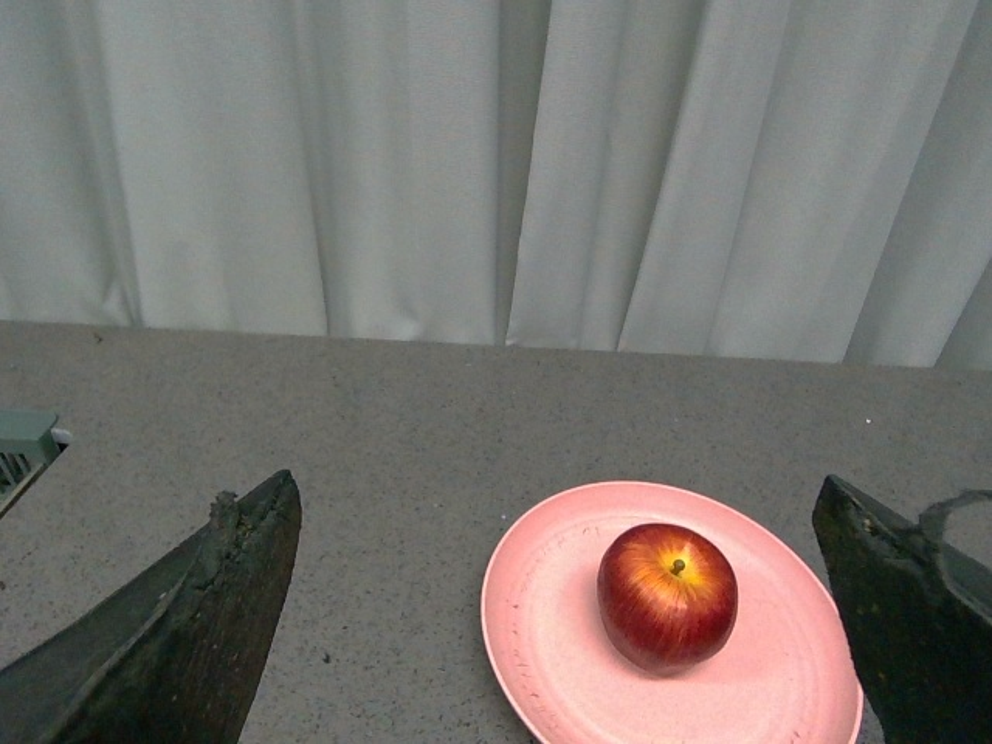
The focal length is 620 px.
**Suppose a check flags an error unless the apple sits left of the gripper from the camera's view. Would the check pass?**
no

**Which way should the apple slide to get farther from the centre of the photo, right or left?**
right

